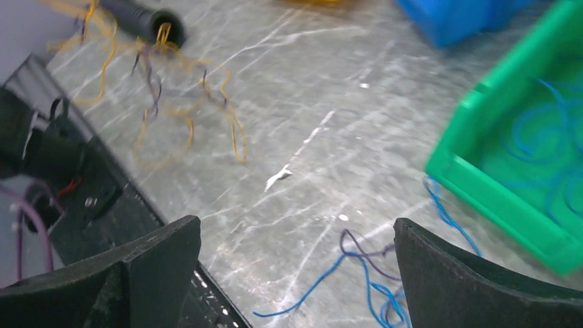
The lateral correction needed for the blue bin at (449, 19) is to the right.
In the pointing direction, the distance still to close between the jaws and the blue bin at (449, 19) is 21 cm.
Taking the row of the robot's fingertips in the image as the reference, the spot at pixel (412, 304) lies below it.
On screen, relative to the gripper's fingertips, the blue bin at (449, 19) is higher.
